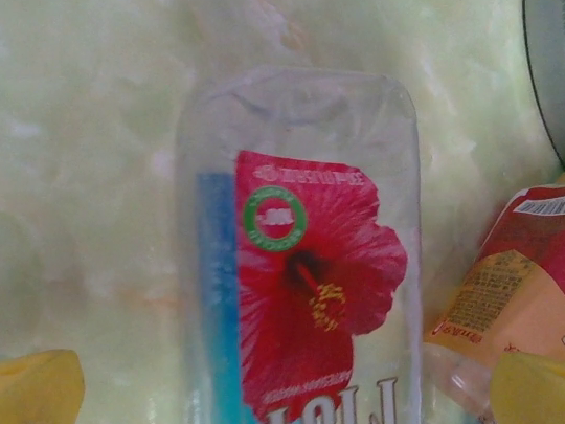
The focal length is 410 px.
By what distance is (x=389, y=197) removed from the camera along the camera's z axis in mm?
92

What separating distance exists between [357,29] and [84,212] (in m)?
0.113

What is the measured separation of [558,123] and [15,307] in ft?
0.771

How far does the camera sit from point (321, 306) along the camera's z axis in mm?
83

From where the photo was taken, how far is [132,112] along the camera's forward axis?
115 mm

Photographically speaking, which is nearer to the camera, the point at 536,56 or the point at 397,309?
the point at 397,309

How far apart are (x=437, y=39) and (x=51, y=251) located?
0.163 metres

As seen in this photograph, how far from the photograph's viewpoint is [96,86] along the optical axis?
0.364 feet

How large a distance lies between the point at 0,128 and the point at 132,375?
74mm

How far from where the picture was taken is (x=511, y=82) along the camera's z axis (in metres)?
0.194

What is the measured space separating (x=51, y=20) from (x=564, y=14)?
201mm

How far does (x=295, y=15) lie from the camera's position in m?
0.139

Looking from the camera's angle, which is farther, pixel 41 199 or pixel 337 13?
pixel 337 13

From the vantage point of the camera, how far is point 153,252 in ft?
0.389

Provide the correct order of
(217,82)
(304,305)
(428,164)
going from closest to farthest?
(304,305) < (217,82) < (428,164)

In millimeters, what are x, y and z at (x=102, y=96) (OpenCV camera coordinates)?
(-49, -31, 112)

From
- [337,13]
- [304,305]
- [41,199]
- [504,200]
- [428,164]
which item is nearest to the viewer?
[304,305]

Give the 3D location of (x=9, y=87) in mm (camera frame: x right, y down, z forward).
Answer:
(-68, -31, 102)

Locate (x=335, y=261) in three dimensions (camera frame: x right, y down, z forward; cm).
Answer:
(1.1, 1.0, 8.4)

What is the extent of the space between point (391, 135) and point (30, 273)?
96 mm

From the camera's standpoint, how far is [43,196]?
0.346 ft

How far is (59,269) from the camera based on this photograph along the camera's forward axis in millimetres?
107

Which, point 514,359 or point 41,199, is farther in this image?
point 41,199
